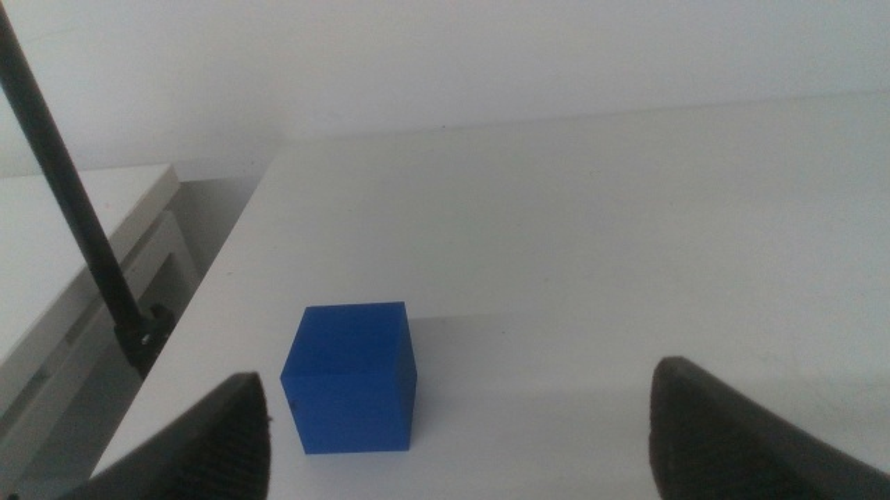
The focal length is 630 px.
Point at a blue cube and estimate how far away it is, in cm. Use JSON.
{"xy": [352, 378], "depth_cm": 25.2}
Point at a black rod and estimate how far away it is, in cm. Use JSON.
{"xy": [70, 209], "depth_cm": 39.7}
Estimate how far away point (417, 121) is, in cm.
60.2
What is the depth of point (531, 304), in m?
0.365
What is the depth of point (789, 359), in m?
0.308
